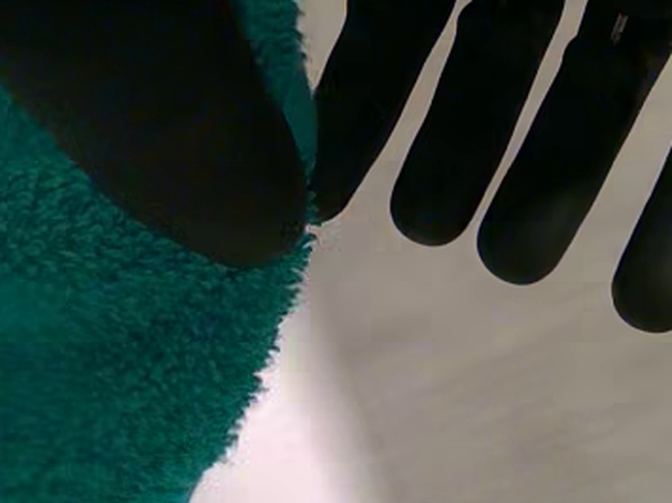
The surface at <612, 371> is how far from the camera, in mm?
505 mm.

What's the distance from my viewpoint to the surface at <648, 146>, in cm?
51.0 cm.

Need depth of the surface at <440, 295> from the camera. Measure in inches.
22.5 in.

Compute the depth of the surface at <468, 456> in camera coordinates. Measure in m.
0.547 m.

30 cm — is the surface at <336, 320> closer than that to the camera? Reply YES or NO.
NO.

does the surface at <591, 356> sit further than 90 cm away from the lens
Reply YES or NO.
NO.

